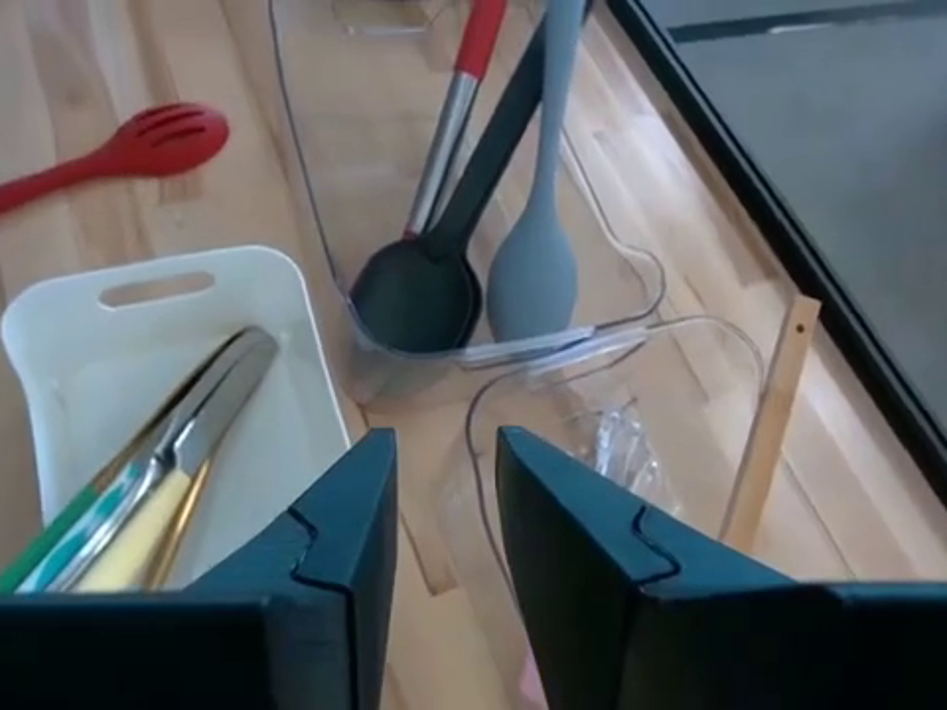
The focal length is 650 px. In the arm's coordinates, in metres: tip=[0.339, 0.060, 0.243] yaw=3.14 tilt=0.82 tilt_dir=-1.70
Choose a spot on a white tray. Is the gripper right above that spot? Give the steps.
White tray: pixel (85, 326)
Spot straight below the gripper: (354, 597)
Error right in the picture ≈ -0.143 m
Error up in the picture ≈ 0.121 m
Picture right, in the arm's axes = (cos(yaw), sin(yaw)) = (cos(3.14), sin(3.14)) = (-1.000, 0.002)
Picture up, in the arm's axes = (-sin(yaw), cos(yaw)) = (-0.002, -1.000)
Move = error right × picture right + error up × picture up = -0.143 × (-1.000, 0.002) + 0.121 × (-0.002, -1.000) = (0.143, -0.121) m
New position = tip + move = (0.339, 0.060) + (0.143, -0.121) = (0.482, -0.061) m
Distance to move = √(0.143² + (-0.121)²) = 0.187 m
Lined up (within 0.02 m)? 0.187 ≥ 0.02, so no
